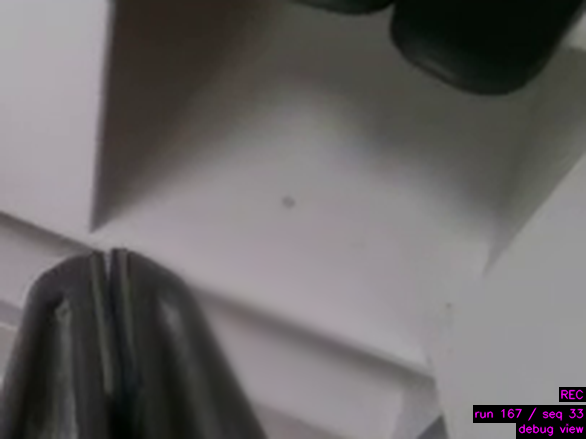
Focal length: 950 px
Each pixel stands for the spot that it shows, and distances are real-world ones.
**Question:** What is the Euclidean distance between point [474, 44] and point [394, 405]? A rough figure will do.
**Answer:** My estimate is 14 in.

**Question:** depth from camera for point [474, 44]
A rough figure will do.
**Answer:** It's roughly 19 in from the lens.

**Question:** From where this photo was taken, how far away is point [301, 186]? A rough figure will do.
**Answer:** I'd estimate 28 in.

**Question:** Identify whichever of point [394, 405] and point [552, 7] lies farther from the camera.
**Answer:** Probably point [394, 405].

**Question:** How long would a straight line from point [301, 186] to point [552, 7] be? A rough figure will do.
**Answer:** I get 10 in.

